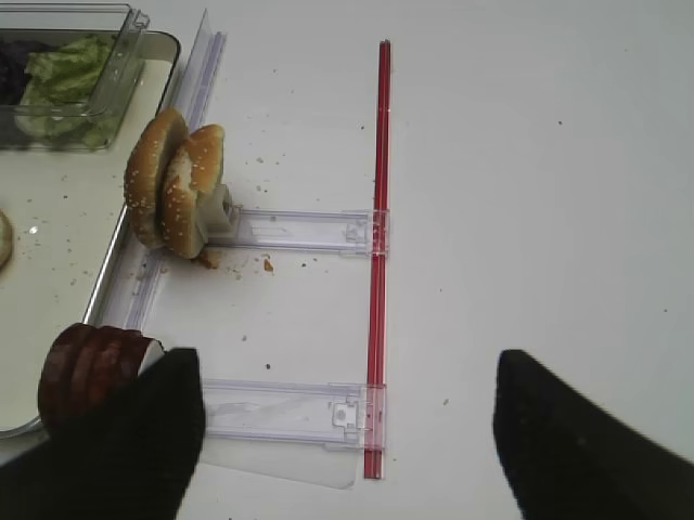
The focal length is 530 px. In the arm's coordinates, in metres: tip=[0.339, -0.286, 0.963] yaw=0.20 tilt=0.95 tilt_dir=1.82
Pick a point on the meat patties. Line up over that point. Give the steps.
Meat patties: at (92, 374)
Spot straight below the gripper: (366, 507)
Error right in the picture ≈ -0.138 m
Error up in the picture ≈ 0.054 m
Picture right, in the arm's axes = (cos(yaw), sin(yaw)) = (cos(0.20), sin(0.20)) = (0.980, 0.199)
Picture up, in the arm's axes = (-sin(yaw), cos(yaw)) = (-0.199, 0.980)
Move = error right × picture right + error up × picture up = -0.138 × (0.980, 0.199) + 0.054 × (-0.199, 0.980) = (-0.146, 0.025) m
Target = tip + move = (0.339, -0.286) + (-0.146, 0.025) = (0.193, -0.261) m
Distance to move = √((-0.146)² + 0.025²) = 0.148 m
Lined up before moving (within 0.02 m)? 0.148 ≥ 0.02, so no
